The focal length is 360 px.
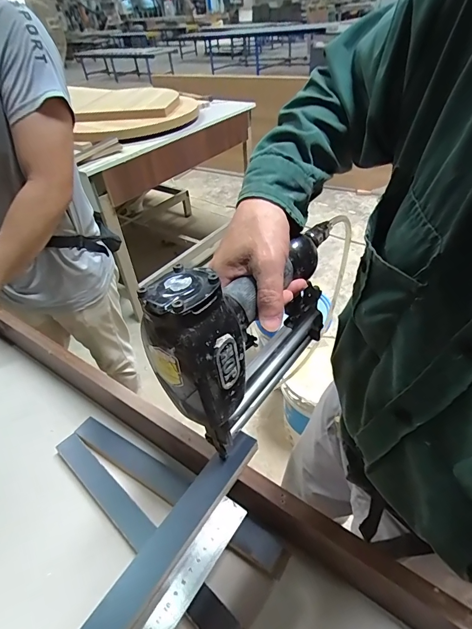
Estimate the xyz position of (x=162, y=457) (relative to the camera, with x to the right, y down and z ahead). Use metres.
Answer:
(-0.099, 0.193, 0.486)

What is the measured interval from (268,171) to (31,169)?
49.9cm

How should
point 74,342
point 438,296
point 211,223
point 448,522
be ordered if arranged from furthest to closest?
1. point 211,223
2. point 74,342
3. point 448,522
4. point 438,296

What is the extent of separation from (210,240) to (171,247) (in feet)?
1.319

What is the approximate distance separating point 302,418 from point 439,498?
822 mm

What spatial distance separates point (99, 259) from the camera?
0.888 meters

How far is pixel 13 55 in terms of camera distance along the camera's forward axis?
1.829 feet

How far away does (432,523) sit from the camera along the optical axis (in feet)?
1.024

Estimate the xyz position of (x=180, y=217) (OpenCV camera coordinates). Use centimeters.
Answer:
(-40.6, -71.7, 264.4)

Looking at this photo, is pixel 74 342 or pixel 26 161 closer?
pixel 26 161

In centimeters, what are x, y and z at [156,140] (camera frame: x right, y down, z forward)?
(-34.9, -76.1, 157.0)

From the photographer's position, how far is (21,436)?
1.758 feet

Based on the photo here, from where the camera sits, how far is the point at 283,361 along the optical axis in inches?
16.24

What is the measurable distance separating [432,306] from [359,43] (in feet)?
0.939

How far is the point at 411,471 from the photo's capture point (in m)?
0.318

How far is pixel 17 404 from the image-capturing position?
1.888ft

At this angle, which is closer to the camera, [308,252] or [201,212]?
[308,252]

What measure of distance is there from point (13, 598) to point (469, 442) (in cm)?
47.8

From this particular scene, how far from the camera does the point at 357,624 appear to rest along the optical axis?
348mm

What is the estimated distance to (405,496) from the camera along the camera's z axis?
0.333 m

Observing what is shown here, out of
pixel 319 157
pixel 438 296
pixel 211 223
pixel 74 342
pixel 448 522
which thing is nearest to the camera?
pixel 438 296

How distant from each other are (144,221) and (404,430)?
2333 mm

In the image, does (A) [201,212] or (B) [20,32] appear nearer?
(B) [20,32]
